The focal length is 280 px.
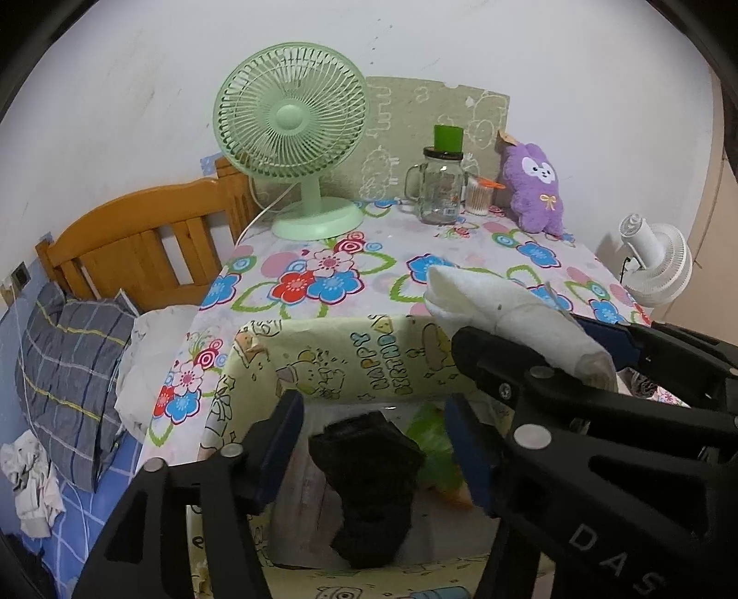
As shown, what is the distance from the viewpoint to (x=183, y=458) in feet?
0.614

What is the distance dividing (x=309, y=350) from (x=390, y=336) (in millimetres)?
52

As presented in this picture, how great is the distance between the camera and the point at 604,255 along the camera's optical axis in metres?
0.708

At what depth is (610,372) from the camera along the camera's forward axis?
5.5cm

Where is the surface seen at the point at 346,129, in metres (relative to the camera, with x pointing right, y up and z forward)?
(-0.035, 0.260, 0.318)

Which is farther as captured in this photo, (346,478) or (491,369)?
(346,478)

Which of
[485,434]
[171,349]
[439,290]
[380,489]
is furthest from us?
[171,349]

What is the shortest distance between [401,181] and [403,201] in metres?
0.046

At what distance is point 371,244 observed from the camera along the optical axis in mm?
438

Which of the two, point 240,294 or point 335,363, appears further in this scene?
point 240,294

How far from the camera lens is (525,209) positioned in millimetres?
484

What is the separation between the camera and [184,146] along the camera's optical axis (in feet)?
1.438

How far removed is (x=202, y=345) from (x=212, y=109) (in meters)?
0.507

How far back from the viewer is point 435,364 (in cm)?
19.0

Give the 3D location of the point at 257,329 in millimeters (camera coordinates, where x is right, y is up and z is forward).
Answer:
(-71, -5, 166)

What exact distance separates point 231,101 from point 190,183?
12.71 inches

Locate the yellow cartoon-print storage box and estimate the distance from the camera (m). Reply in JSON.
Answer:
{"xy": [351, 355], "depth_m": 0.180}

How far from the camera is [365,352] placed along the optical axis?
0.179 meters
